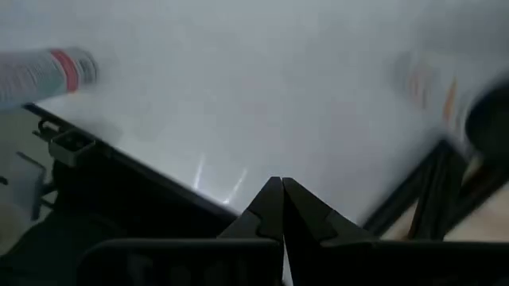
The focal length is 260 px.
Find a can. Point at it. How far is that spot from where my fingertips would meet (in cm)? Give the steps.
Where the fingertips would meet: pixel (281, 187), depth ≈ 10.9 cm
Can: pixel (44, 74), depth ≈ 28.6 cm
Forward = object depth − fingertip depth = 28.6 − 10.9 = 17.7 cm
Right of the fingertips ≈ -24.8 cm
Down from the fingertips ≈ -9.6 cm
Straight-line distance = √(forward² + right² + down²) = √(17.7² + (-24.8)² + (-9.6)²) = 31.9 cm
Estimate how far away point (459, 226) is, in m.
0.296
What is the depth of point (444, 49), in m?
0.239
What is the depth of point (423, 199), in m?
0.282
